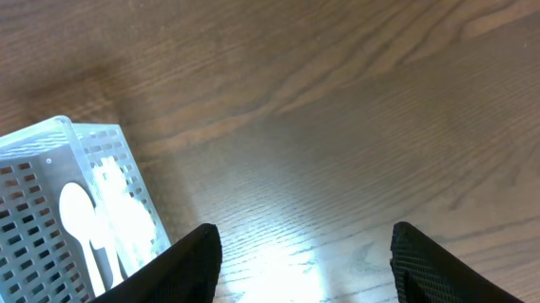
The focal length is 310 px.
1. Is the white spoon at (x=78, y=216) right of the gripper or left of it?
left
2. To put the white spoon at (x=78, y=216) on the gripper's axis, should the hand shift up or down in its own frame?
down
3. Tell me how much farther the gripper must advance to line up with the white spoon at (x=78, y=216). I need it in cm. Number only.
20.4
